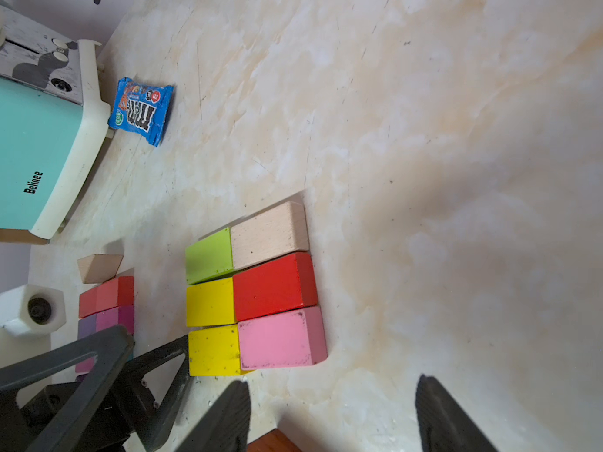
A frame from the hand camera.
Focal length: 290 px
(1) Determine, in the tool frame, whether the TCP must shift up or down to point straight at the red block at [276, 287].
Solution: down
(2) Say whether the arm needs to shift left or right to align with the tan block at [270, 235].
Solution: left
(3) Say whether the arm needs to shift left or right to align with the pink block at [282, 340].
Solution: left
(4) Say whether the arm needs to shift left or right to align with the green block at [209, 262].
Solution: left
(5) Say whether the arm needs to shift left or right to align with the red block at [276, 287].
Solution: left
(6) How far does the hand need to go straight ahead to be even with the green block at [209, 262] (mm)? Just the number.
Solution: 130
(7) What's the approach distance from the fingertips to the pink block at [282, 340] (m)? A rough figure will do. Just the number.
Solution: 0.07
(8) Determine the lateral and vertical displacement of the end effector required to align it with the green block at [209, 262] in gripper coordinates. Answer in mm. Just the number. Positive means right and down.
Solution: -96, 36
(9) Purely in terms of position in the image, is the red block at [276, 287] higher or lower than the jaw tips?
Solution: higher
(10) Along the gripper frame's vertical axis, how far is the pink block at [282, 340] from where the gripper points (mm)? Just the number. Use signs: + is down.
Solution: 47
